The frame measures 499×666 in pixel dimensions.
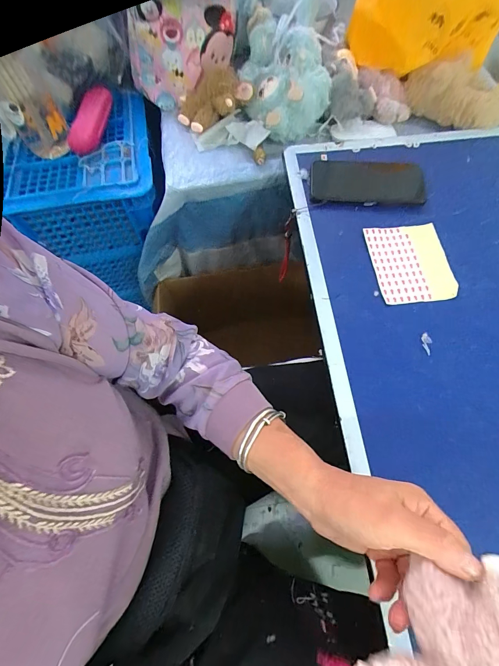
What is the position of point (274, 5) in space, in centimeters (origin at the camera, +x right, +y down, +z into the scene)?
(4.2, -54.9, 55.7)

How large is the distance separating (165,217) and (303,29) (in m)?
0.36

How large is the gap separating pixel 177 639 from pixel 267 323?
73.6cm

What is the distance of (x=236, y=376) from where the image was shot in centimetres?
36.2

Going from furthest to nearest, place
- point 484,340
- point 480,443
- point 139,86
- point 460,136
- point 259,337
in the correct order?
point 259,337, point 139,86, point 460,136, point 484,340, point 480,443

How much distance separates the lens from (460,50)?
596mm

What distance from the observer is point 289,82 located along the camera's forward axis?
20.75 inches

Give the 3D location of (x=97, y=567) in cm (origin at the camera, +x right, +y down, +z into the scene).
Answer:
(-11.5, 17.8, 25.2)

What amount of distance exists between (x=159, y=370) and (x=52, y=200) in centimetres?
38.7

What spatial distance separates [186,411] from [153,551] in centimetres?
13.9

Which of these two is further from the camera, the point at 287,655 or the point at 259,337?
the point at 259,337

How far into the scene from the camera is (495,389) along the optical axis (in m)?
0.37

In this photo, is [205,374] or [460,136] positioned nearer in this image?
[205,374]

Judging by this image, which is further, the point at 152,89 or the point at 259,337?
the point at 259,337

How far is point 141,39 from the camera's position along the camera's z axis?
1.721 ft

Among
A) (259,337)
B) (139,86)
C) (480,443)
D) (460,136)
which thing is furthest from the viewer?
(259,337)

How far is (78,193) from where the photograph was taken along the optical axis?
538 millimetres

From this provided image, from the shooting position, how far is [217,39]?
20.81 inches

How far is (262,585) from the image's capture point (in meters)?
0.43

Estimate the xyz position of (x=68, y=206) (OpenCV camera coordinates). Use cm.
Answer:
(-30.0, -20.8, 55.0)

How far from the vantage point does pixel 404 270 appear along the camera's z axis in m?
0.44

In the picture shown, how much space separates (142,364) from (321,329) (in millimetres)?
212

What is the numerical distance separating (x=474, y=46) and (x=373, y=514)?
2.645 ft
